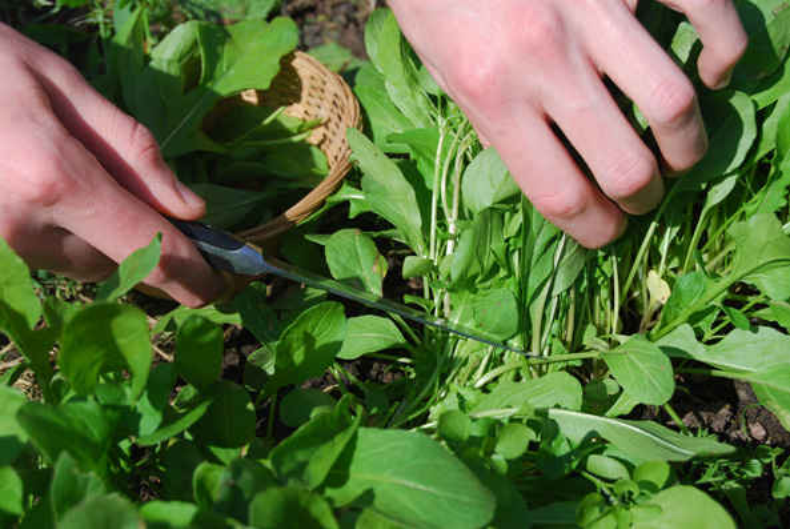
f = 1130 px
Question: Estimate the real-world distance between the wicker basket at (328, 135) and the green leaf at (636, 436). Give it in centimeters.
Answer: 26.9

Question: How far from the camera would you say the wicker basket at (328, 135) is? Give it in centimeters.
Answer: 61.1

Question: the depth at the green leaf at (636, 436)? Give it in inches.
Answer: 16.2

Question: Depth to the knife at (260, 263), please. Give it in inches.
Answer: 17.1

